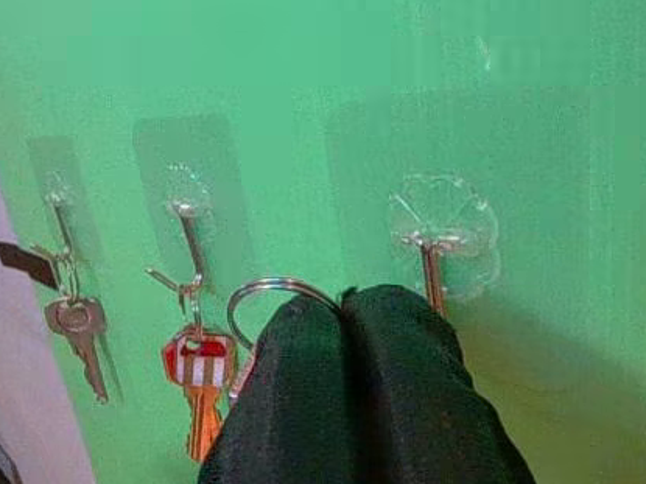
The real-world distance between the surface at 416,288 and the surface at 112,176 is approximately 5.4in.
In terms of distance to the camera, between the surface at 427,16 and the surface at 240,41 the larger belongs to the surface at 240,41.
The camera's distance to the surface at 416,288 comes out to 5.1in.
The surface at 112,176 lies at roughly 8.7in from the camera.
